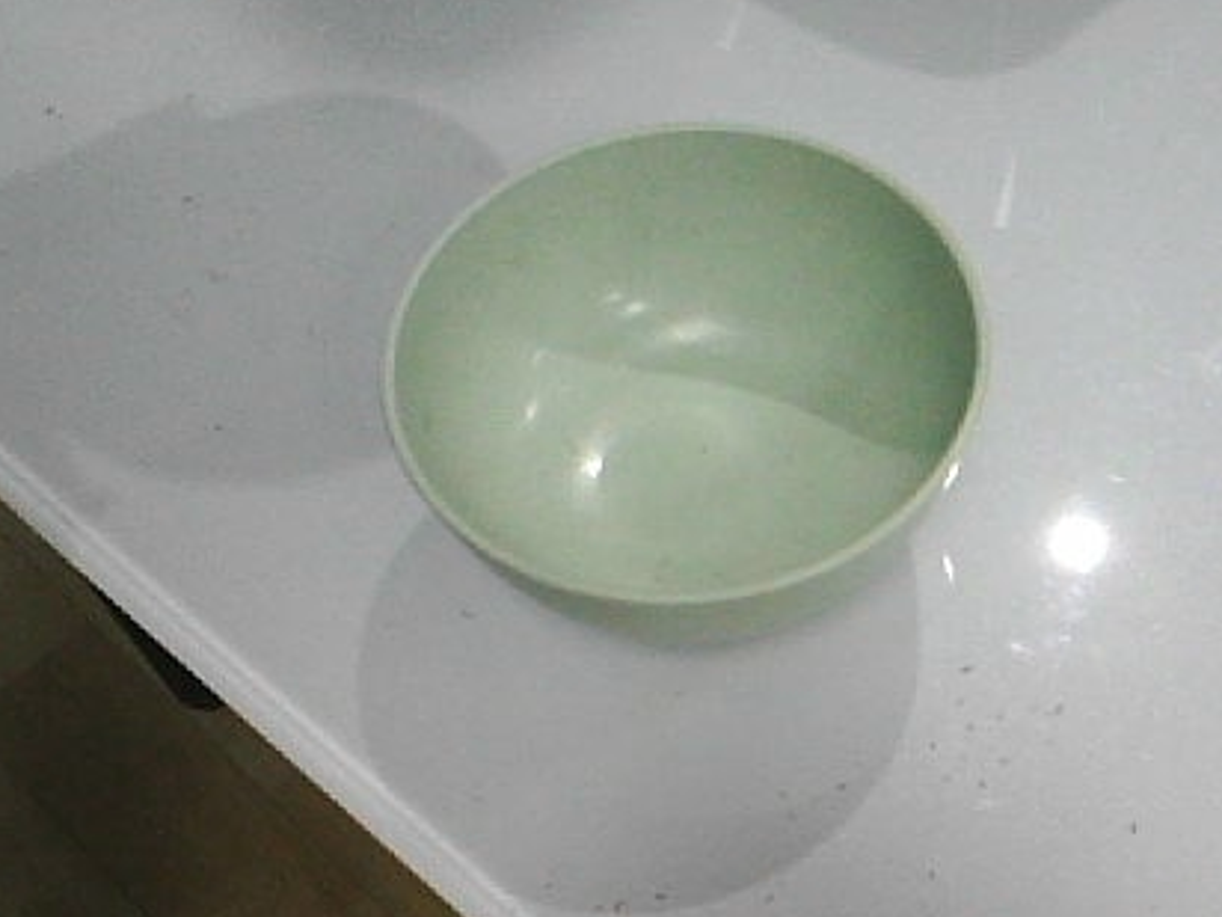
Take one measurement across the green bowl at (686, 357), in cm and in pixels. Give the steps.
Physical size ≈ 12.8 cm
Edges: (387, 367), (980, 367)
Apparent size = 980 - 387 = 593 px
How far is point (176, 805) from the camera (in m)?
1.170
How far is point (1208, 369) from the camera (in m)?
0.385
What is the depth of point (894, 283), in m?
0.343
